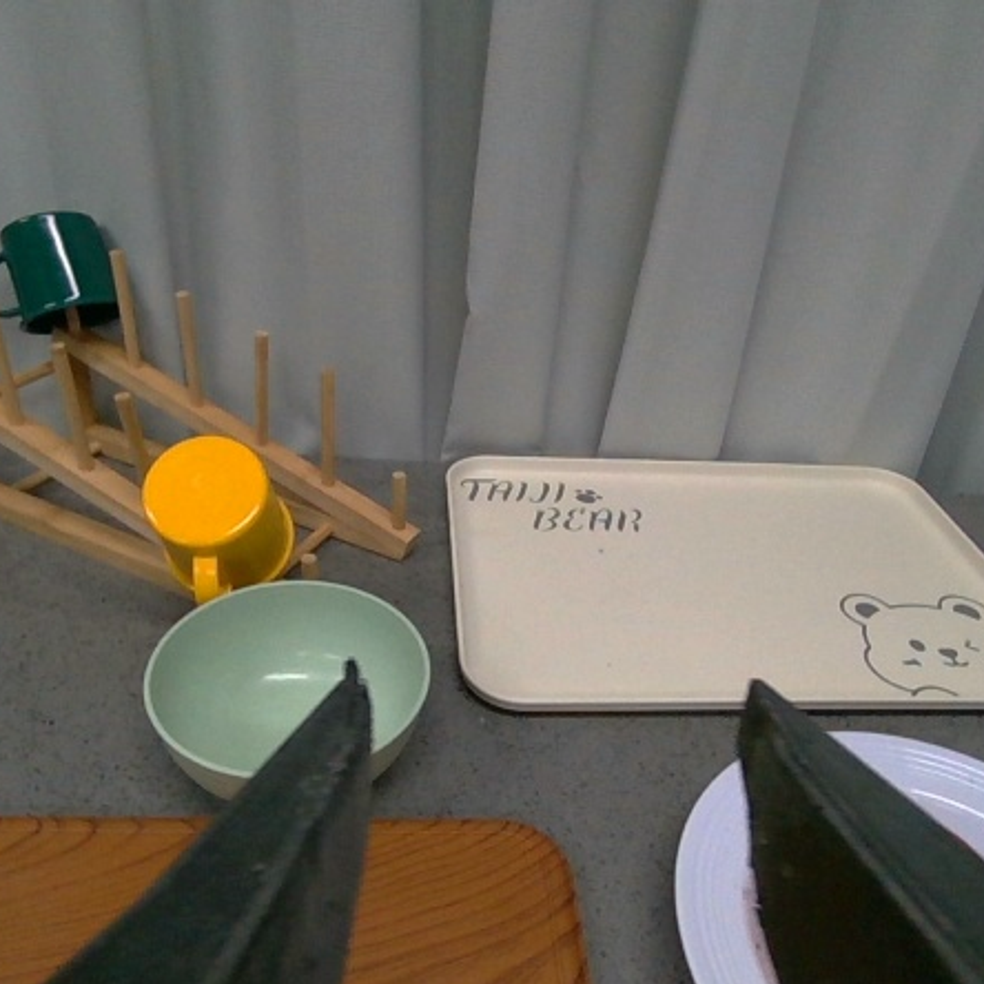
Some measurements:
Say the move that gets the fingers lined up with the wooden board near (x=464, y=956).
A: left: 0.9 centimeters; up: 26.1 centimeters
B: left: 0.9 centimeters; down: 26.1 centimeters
B
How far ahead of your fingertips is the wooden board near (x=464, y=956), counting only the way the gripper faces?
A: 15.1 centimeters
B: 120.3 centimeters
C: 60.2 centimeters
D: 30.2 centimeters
A
